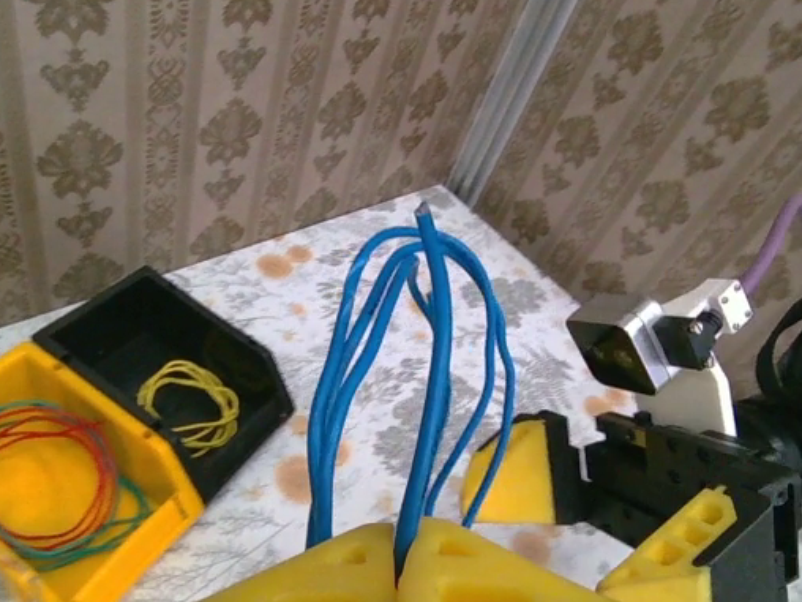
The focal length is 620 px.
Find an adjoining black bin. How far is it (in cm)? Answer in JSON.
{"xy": [144, 323], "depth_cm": 57.6}
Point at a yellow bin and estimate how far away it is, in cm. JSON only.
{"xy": [38, 489], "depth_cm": 46.4}
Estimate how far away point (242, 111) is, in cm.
57.1
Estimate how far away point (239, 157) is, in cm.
61.1
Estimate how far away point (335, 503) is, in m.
0.536
